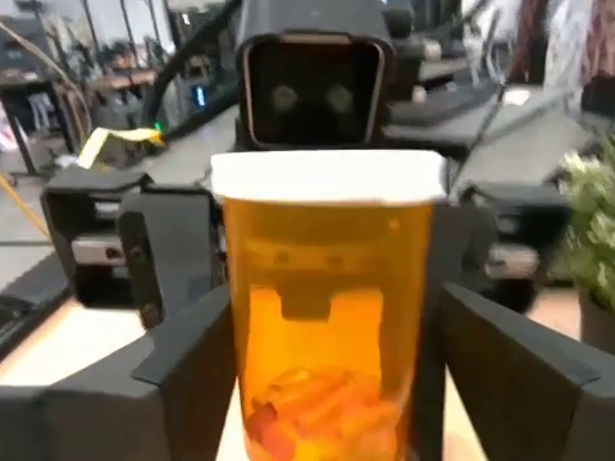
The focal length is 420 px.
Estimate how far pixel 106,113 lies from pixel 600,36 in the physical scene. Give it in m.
Roughly 4.649 m.
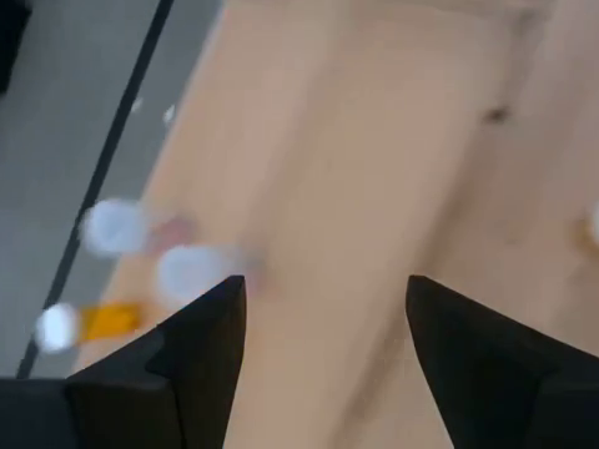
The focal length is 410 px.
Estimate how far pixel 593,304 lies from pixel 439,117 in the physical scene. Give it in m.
Roughly 0.209 m.
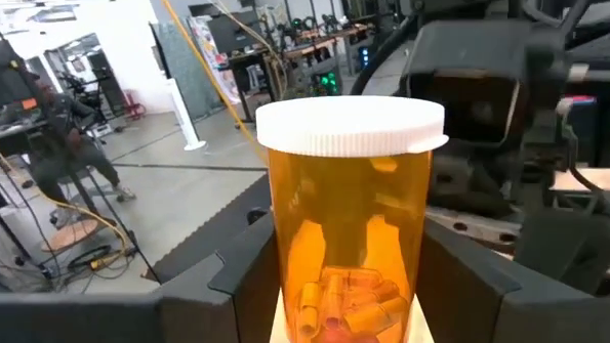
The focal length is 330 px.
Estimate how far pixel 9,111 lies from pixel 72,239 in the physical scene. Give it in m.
Roughly 0.931 m.
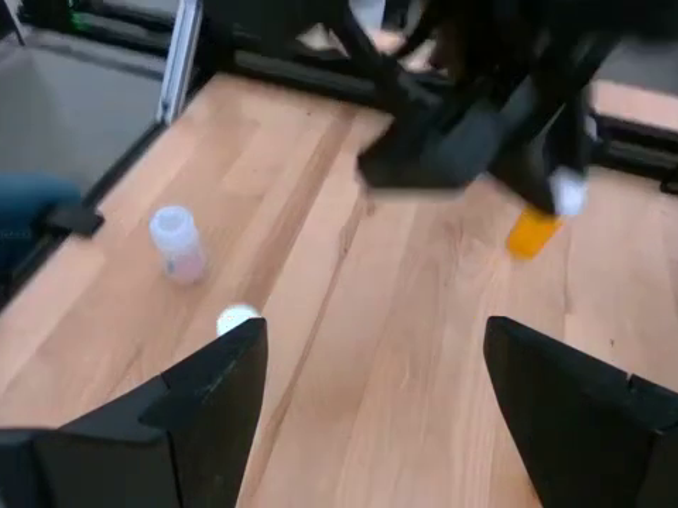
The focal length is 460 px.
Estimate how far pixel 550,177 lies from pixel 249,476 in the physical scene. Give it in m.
Roughly 0.246 m.
